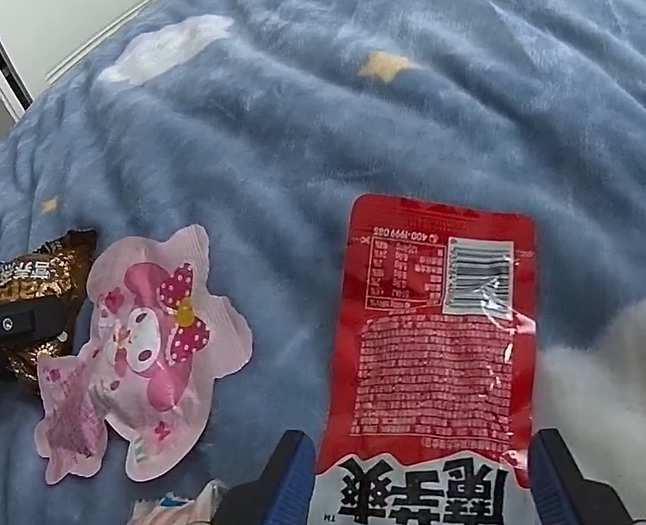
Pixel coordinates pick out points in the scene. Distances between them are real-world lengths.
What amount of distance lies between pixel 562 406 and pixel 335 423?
0.067 m

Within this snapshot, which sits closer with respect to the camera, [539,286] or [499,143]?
[539,286]

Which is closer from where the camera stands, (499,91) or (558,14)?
(499,91)

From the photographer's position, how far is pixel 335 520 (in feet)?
0.394

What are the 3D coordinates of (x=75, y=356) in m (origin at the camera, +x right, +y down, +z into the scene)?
(-0.111, 0.037, 0.192)

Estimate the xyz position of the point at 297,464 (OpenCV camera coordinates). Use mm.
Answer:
(-7, 46, 105)

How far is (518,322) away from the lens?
5.51 inches

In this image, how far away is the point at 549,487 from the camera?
0.087m

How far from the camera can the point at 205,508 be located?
4.92 inches

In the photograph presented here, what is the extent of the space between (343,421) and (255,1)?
41.0 cm

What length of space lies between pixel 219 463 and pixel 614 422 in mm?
121

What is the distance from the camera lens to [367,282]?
6.23 inches

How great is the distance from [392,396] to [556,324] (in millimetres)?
55

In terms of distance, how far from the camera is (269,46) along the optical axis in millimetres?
317

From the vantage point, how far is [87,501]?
6.00 inches

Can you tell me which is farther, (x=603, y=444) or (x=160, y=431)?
(x=160, y=431)

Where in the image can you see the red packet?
(436, 402)

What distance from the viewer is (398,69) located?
0.242 m
